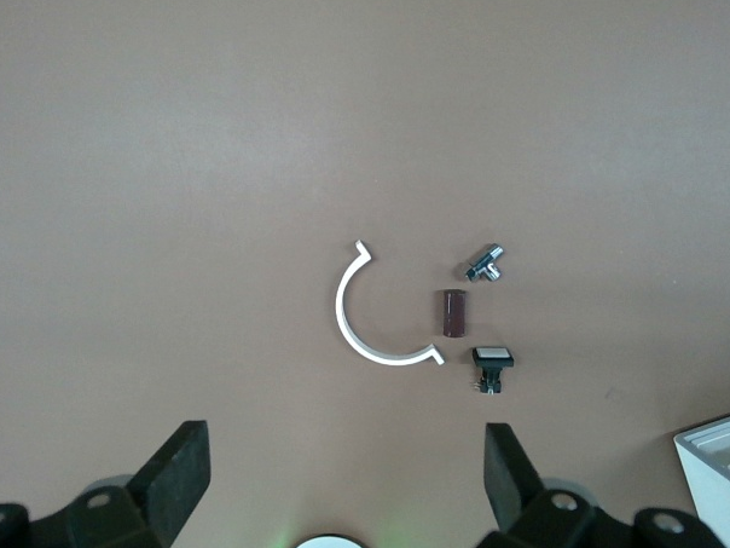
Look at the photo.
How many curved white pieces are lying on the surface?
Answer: Just one
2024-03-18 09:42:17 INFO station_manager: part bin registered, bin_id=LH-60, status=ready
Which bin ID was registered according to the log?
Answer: The registered bin ID is LH-60.
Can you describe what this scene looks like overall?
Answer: A few small parts lie on a plain greyish-brown surface, including a curved white piece, a shiny metal fitting, a dark brown cylinder and a black component with a pale top. Black gripper fingers reach in from the bottom corners, and part of a white container shows at the right edge.
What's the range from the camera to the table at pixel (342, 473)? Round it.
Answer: Around 0.69 metres
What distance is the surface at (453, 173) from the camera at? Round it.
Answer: Around 0.61 metres
